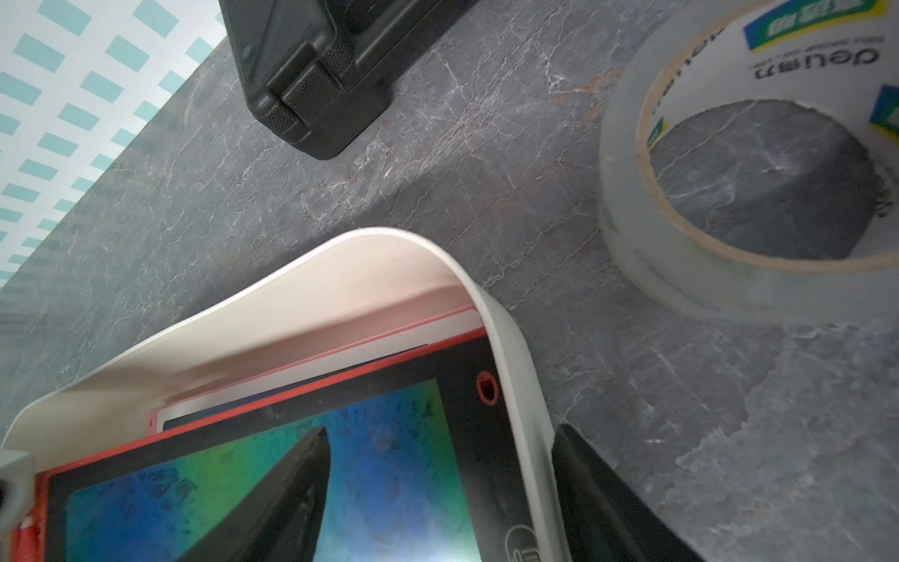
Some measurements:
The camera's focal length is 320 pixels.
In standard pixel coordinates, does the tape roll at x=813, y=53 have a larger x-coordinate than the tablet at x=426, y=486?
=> yes
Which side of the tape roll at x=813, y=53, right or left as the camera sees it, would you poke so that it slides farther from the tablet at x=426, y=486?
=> left
